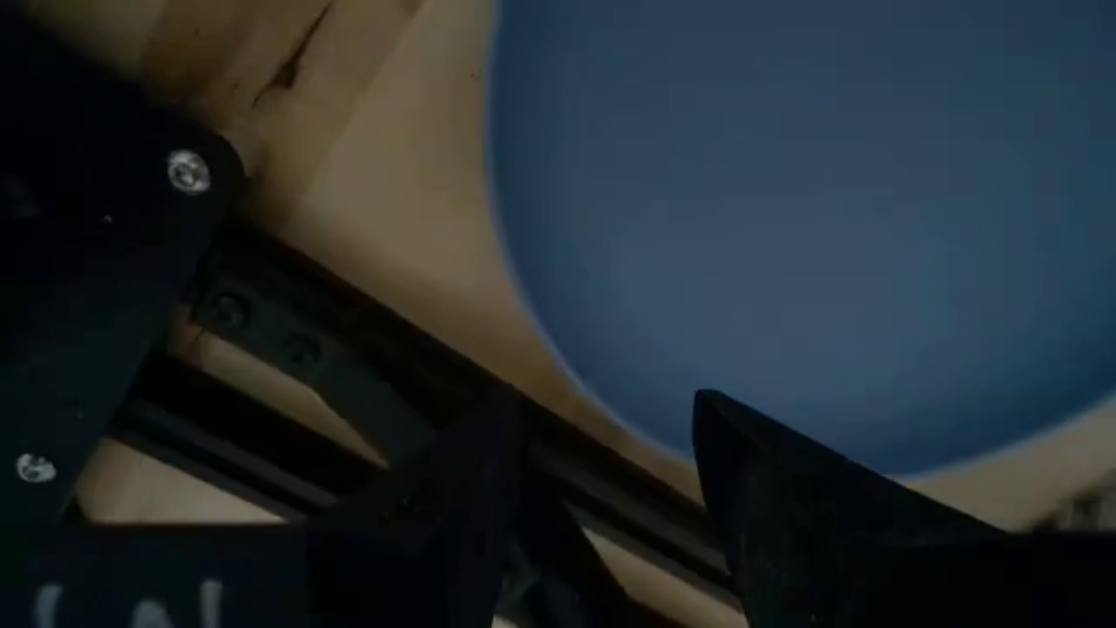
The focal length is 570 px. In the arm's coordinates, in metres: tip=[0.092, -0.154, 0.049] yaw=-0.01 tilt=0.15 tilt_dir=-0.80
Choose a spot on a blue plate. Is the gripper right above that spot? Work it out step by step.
Blue plate: pixel (804, 175)
Spot straight below the gripper: (574, 290)
Error right in the image ≈ 0.063 m
Error up in the image ≈ 0.033 m
Image right, in the arm's axes = (cos(yaw), sin(yaw)) = (cos(-0.01), sin(-0.01)) = (1.000, -0.010)
Image up, in the arm's axes = (-sin(yaw), cos(yaw)) = (0.010, 1.000)
Move = error right · image right + error up · image up = 0.063 · (1.000, -0.010) + 0.033 · (0.010, 1.000) = (0.063, 0.032) m
New position = tip + move = (0.092, -0.154) + (0.063, 0.032) = (0.155, -0.122) m
Distance to move = √(0.063² + 0.032²) = 0.071 m
Lined up (within 0.02 m)? 0.071 ≥ 0.02, so no
